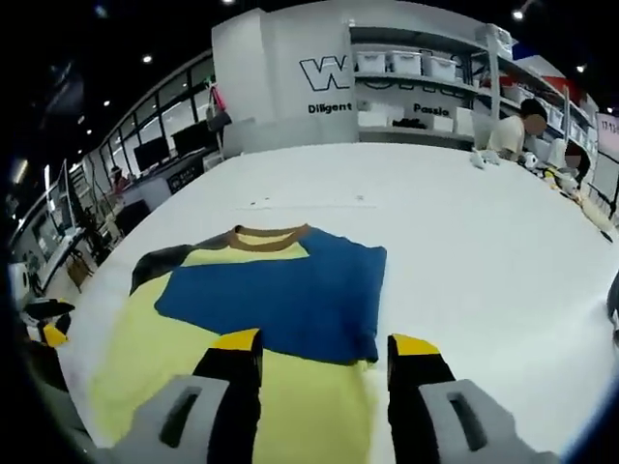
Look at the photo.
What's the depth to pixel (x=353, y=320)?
approximately 18.2 centimeters
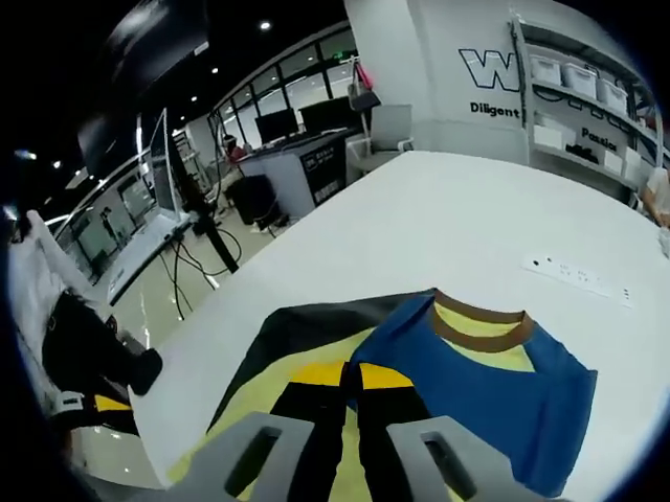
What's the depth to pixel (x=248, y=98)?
approximately 349.6 centimeters
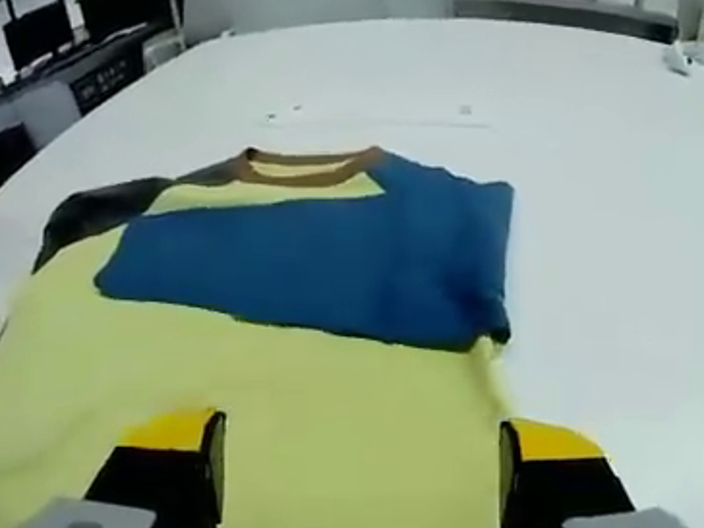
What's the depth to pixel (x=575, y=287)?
approximately 22.6 centimeters
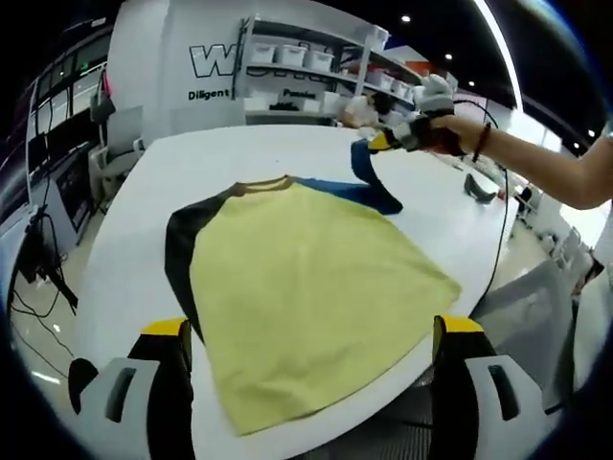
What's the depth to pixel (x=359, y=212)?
approximately 39.8 centimeters
